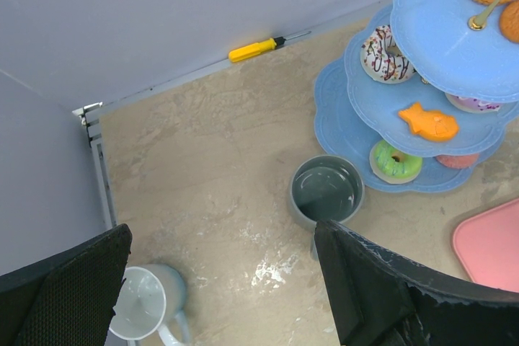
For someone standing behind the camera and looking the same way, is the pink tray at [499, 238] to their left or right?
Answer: Right
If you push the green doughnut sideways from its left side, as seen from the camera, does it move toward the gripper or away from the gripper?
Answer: Away from the gripper
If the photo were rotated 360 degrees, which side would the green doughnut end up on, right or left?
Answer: Right
